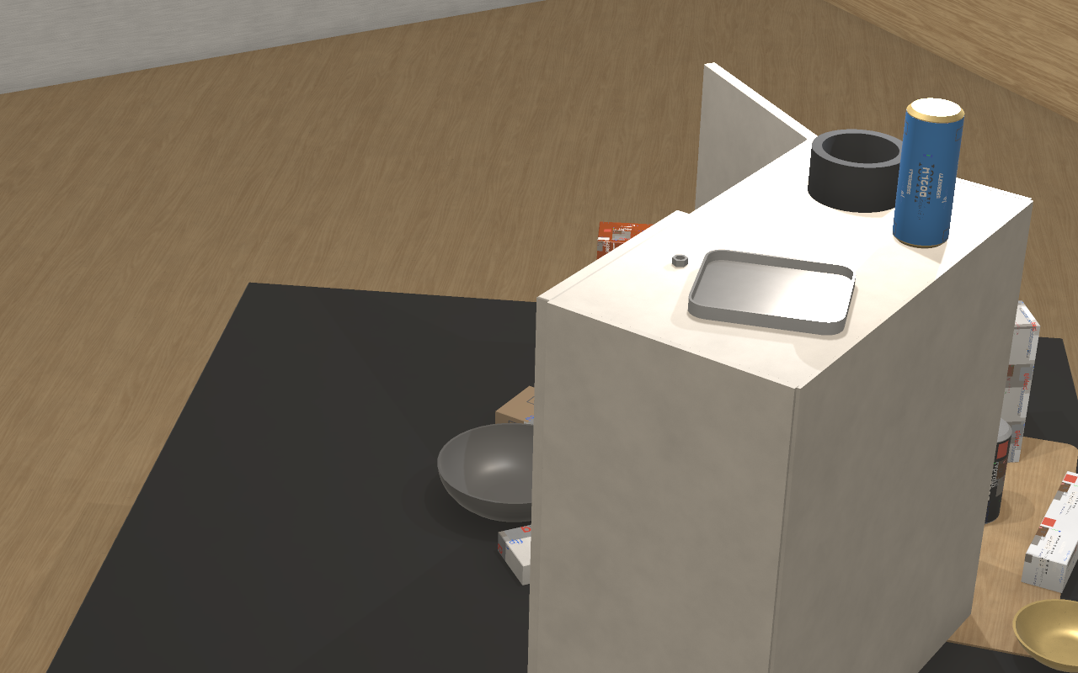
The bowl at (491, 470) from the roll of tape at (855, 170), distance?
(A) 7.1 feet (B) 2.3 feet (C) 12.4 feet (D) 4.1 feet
B
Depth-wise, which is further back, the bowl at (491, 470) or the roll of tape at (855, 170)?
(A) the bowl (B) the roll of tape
A
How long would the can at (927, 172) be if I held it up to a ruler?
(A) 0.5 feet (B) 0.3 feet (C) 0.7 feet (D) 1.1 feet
A
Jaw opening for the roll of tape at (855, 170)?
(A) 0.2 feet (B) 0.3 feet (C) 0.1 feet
B
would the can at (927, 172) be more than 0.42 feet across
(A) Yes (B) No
B
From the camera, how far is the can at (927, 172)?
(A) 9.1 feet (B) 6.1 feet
B
